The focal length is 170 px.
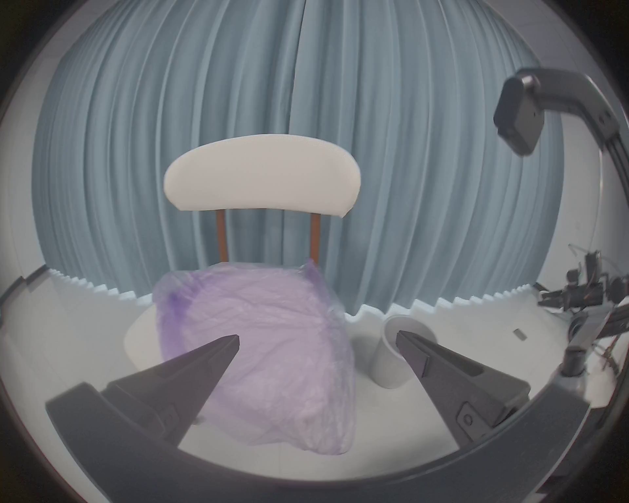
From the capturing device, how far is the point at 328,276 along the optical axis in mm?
745

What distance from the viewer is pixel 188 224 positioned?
64.4 cm

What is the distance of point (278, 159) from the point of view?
36.3 cm

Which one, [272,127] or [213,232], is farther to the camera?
[213,232]

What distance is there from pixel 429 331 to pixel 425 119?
870 mm

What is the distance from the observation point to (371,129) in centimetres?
56.6

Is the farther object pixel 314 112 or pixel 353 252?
pixel 353 252

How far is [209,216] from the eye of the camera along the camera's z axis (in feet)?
2.10

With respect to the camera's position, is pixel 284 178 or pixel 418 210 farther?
pixel 418 210

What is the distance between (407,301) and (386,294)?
176 mm

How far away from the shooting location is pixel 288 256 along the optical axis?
2.254 ft

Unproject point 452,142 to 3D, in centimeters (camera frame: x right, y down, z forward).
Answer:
(65.0, -51.3, 56.5)

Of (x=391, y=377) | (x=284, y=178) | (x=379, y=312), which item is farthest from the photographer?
(x=379, y=312)

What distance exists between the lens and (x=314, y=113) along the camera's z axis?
1.754 ft

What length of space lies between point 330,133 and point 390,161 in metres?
0.29

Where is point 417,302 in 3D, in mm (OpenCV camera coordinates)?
(691, 338, 999)

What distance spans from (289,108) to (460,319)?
1.48 m

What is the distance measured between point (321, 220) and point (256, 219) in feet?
0.91

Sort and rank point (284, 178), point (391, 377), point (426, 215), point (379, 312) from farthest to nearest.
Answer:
point (379, 312)
point (426, 215)
point (391, 377)
point (284, 178)

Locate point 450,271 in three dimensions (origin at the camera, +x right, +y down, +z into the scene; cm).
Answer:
(80.5, 11.7, 82.8)

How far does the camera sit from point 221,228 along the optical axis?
1.570 ft

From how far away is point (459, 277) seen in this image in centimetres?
90.2

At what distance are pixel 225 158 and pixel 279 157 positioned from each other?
137 millimetres
